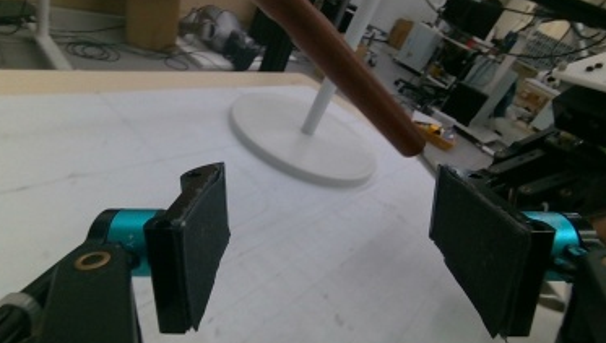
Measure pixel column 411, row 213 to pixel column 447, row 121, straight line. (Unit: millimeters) 2925 mm
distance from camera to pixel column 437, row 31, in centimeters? 377.7 cm
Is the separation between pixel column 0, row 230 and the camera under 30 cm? Yes
